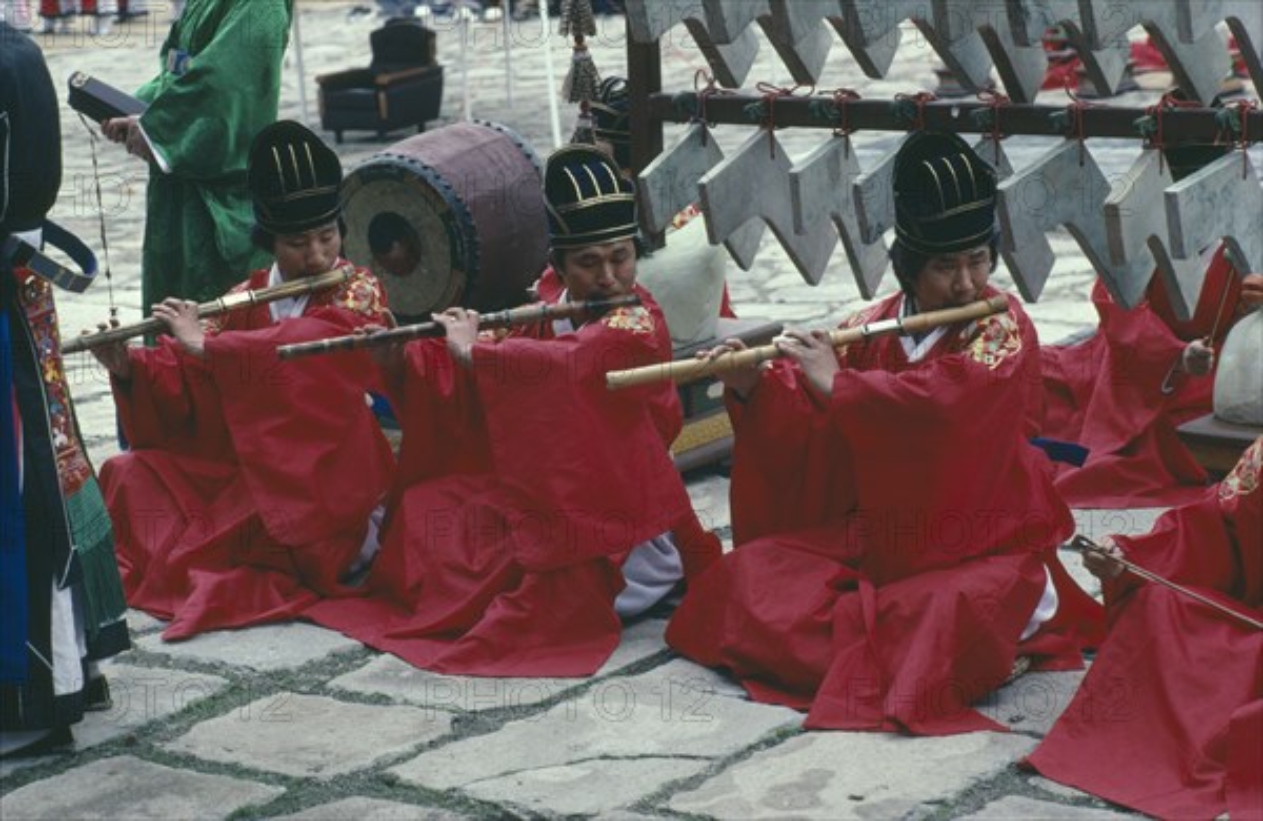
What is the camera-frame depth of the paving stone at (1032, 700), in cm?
1039.8
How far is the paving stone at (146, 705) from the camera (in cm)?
1107.0
